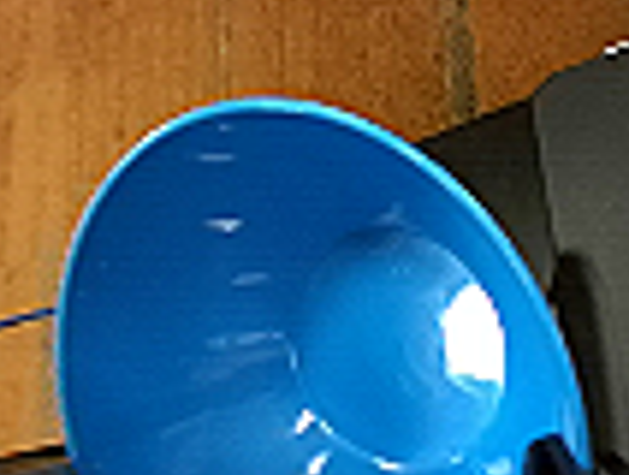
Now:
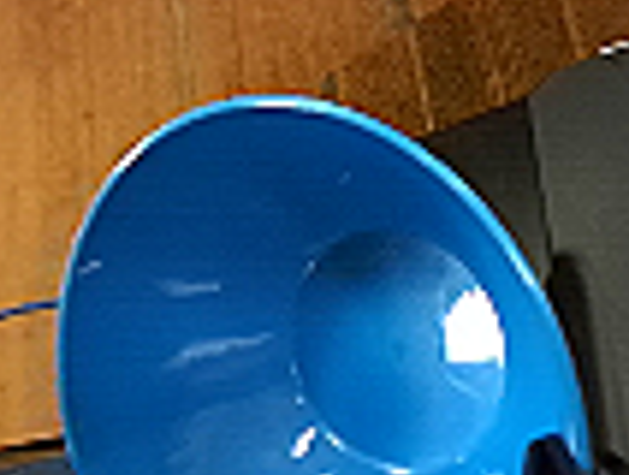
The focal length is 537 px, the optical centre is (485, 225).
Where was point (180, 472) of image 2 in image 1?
moved
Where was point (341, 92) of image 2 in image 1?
hidden
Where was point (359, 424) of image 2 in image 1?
moved
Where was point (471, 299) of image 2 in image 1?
moved
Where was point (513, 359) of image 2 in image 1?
moved
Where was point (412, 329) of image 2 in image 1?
moved
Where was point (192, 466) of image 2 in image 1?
moved
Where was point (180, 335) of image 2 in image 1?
moved
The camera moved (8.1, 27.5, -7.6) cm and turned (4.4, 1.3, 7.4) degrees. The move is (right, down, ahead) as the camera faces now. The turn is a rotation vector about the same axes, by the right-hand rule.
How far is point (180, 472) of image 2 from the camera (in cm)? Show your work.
In image 1: it moved, so can't triangulate
Depth ≈ 17.7 cm
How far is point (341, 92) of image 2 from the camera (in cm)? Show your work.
In image 1: hidden, so can't triangulate
Depth ≈ 101.9 cm
